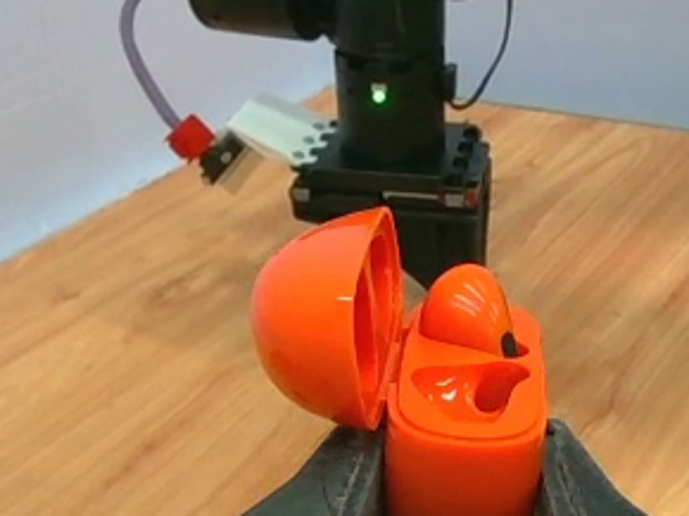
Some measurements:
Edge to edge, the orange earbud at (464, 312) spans 12 mm.
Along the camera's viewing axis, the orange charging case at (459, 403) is 118 mm out.
